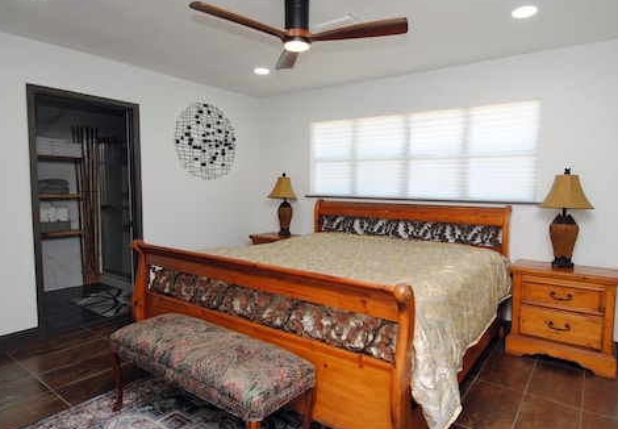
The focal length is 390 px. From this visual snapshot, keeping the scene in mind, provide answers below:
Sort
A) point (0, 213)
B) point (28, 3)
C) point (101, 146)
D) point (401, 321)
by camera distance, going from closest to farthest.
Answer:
point (401, 321), point (28, 3), point (0, 213), point (101, 146)

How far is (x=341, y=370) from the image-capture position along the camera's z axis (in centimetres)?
188

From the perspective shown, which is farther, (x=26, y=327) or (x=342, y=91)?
(x=342, y=91)

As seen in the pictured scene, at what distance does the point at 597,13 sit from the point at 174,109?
151 inches

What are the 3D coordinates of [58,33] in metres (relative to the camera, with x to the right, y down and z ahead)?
(-1.95, -1.41, 3.06)

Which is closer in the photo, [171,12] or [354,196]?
[171,12]

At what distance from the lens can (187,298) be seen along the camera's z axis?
8.73 feet

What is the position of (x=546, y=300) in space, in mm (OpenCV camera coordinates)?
(1844, 667, 2943)

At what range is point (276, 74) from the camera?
4.06m

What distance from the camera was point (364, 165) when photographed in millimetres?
4433

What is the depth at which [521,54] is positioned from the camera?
3.31 metres

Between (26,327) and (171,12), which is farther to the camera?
(26,327)

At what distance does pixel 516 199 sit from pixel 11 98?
4.35m

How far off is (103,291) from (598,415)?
5124mm

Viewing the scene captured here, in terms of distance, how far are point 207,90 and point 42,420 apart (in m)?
3.52

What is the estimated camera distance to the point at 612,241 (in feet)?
9.85

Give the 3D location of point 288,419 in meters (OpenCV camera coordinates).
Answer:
(-0.11, 1.18, 2.26)

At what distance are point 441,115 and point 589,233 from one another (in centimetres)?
168

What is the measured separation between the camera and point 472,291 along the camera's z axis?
2437mm

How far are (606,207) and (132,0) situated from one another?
148 inches

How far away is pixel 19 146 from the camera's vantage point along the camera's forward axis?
3.20 meters

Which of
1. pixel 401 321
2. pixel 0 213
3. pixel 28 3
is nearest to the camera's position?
pixel 401 321

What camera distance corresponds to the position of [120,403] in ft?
7.83
